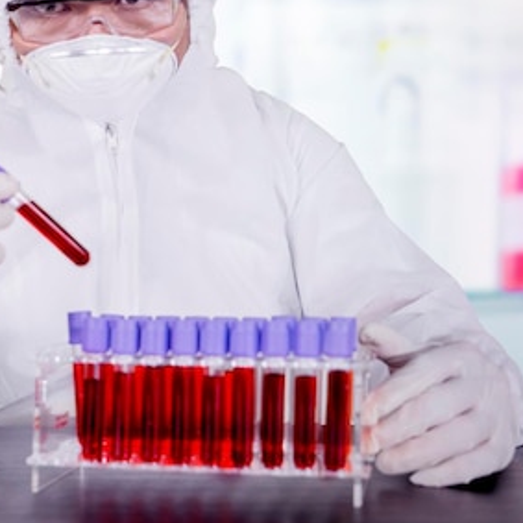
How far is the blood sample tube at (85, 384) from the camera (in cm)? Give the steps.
Endpoints: (86, 311), (86, 457)
Actual size ≈ 11.5 cm
Size in pixels = 457 − 311 = 146 px
Focal length ≈ 1270 px
Distance from the camera = focal length × actual size / size in pixels = 1270 × 11.5 / 146 = 100.0 cm
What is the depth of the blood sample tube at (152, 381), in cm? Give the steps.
Endpoints: (153, 317), (152, 463)
Actual size ≈ 11.3 cm
Size in pixels = √((153 − 152)² + (463 − 317)²) = 146 px
Distance from the camera = focal length × actual size / size in pixels = 1270 × 11.3 / 146 = 98.3 cm
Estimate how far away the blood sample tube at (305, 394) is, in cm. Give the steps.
Endpoints: (308, 318), (303, 470)
Actual size ≈ 11.5 cm
Size in pixels = √((308 − 303)² + (470 − 318)²) = 152 px
Distance from the camera = focal length × actual size / size in pixels = 1270 × 11.5 / 152 = 96.1 cm
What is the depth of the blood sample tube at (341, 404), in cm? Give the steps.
Endpoints: (340, 317), (339, 470)
Actual size ≈ 11.5 cm
Size in pixels = √((340 − 339)² + (470 − 317)²) = 153 px
Distance from the camera = focal length × actual size / size in pixels = 1270 × 11.5 / 153 = 95.5 cm
